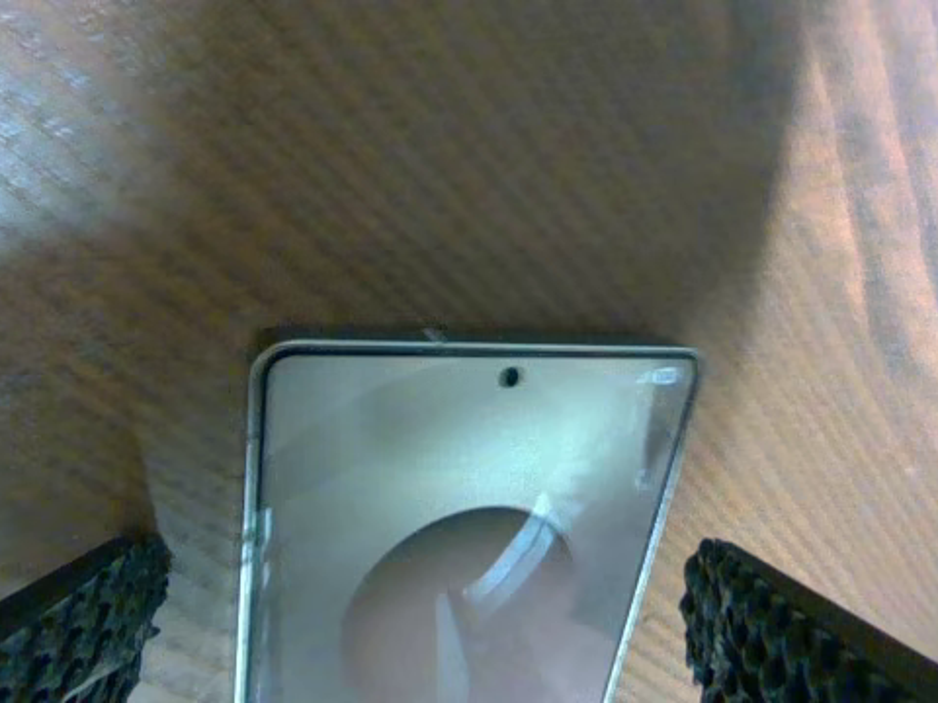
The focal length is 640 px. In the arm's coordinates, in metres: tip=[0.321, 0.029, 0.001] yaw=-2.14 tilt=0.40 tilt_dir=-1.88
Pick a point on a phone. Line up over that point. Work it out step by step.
Phone: pixel (462, 461)
Where the gripper would land: (384, 521)
Error right in the picture ~ 0.014 m
Error up in the picture ~ 0.009 m
Picture right, in the arm's axes = (cos(yaw), sin(yaw)) = (cos(-2.14), sin(-2.14)) = (-0.539, -0.842)
Picture up, in the arm's axes = (-sin(yaw), cos(yaw)) = (0.842, -0.539)
Move = error right * picture right + error up * picture up = 0.014 * (-0.539, -0.842) + 0.009 * (0.842, -0.539) = (0.000, -0.017) m
New position = tip + move = (0.321, 0.029) + (0.000, -0.017) = (0.321, 0.012) m
Distance to move = sqrt(0.000**2 + (-0.017)**2) = 0.017 m
Lined up already (within 0.02 m)? 0.017 < 0.02, so yes
